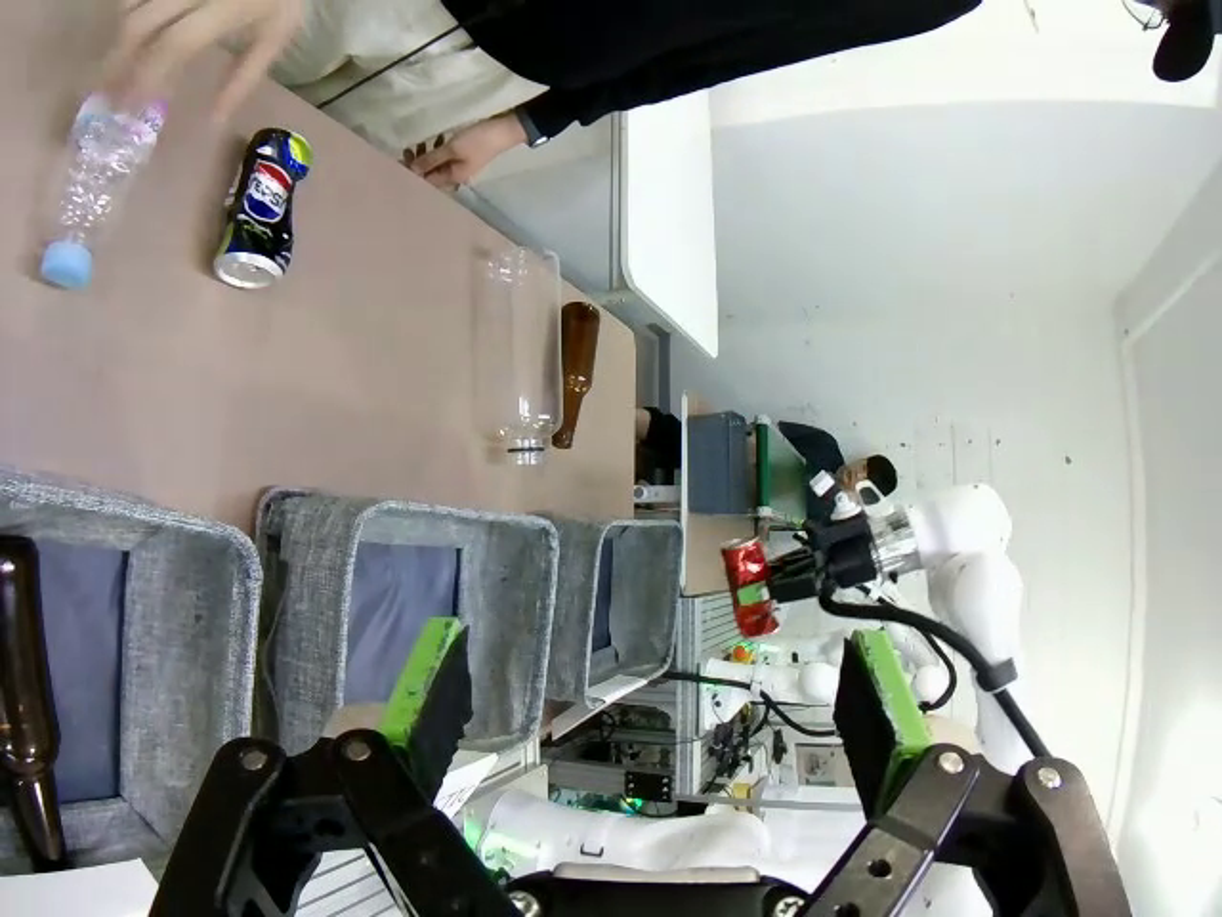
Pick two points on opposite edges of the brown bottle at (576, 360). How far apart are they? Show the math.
Real size ~ 19.1 cm
Endpoints: (571, 443), (581, 302)
Size in pixels = sqrt((581 - 571)**2 + (443 - 302)**2) = 141 px
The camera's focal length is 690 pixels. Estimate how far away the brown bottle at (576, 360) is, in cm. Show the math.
Distance = focal length * real size / size in pixels = 690 * 19.1 / 141 = 93.5 cm
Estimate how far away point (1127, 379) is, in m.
2.614
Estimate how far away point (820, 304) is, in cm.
318.6
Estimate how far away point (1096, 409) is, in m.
2.704
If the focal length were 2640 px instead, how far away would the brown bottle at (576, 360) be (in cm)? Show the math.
Distance = focal length * real size / size in pixels = 2640 * 19.1 / 141 = 357.6 cm
